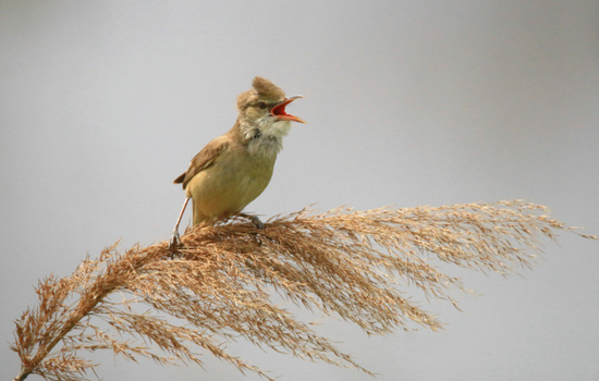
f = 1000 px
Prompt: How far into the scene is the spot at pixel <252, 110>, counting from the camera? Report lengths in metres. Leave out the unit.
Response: 0.619

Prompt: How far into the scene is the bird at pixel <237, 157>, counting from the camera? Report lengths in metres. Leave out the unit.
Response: 0.619

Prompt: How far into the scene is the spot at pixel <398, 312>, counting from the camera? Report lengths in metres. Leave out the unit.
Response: 0.510

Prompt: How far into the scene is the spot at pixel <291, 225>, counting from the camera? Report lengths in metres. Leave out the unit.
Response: 0.539

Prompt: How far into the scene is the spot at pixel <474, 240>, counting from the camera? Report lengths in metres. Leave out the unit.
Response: 0.515

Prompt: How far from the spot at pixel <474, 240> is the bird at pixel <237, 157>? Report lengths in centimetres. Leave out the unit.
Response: 17.2

